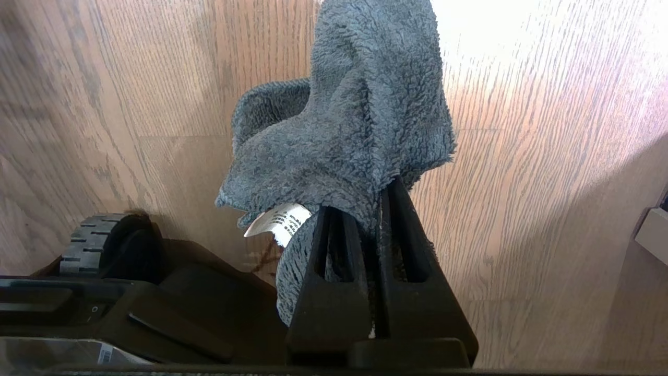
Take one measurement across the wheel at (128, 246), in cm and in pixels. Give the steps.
True size ≈ 12.3 cm
Edge pixels: (70, 242), (160, 249)
Apparent size = √((160 − 70)² + (249 − 242)²) = 90 px
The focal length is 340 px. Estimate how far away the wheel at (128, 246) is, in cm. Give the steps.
Distance from the camera = focal length × true size / apparent size = 340 × 12.3 / 90 = 46.5 cm
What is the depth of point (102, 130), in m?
0.465
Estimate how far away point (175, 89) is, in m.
0.437
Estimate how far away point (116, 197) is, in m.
0.513
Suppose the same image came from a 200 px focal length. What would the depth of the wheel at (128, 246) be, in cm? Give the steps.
Distance from the camera = focal length × true size / apparent size = 200 × 12.3 / 90 = 27.3 cm
